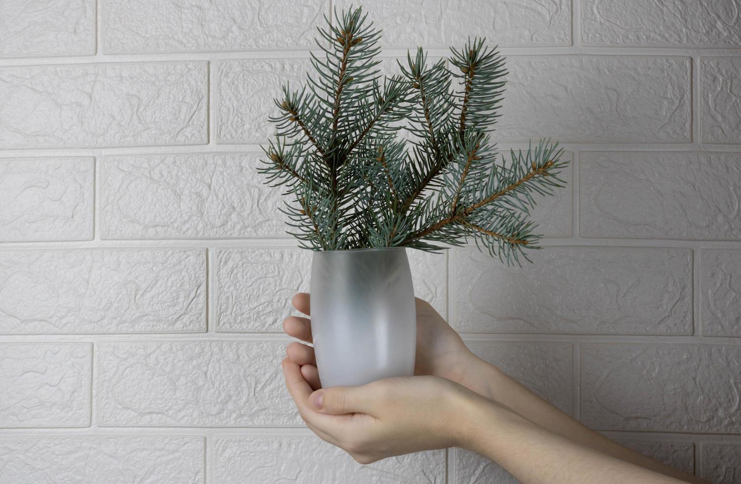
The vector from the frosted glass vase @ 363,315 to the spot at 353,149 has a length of 144 mm.
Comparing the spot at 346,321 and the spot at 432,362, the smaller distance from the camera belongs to the spot at 346,321.
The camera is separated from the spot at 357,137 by 517 mm.
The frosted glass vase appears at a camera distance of 494 mm.
